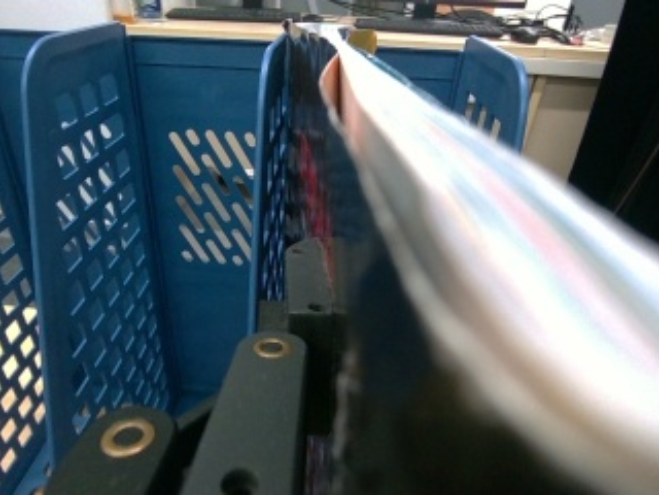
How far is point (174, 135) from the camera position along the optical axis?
0.778 feet

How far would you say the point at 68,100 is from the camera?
17.6cm

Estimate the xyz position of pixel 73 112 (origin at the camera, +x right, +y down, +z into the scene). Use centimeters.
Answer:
(-10.8, -5.7, 17.9)

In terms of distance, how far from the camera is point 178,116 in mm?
232

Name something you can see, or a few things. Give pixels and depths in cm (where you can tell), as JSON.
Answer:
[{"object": "blue dividers", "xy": [93, 238], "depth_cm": 20.2}, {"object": "magazine", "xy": [474, 310]}]

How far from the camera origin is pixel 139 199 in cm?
24.0

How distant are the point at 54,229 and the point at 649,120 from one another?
1184 mm

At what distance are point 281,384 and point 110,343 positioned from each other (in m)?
0.191

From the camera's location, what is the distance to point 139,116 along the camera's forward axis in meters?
0.228

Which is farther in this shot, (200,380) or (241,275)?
(200,380)

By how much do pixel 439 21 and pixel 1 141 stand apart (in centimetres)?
158.0

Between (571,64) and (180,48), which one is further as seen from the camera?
(571,64)

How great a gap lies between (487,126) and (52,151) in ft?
0.544

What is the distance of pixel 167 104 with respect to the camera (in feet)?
0.749

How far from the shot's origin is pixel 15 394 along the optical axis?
0.271 m

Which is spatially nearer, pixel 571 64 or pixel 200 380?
pixel 200 380

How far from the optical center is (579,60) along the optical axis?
46.91 inches

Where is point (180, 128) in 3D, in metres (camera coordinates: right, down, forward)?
(-0.081, -0.064, 0.235)
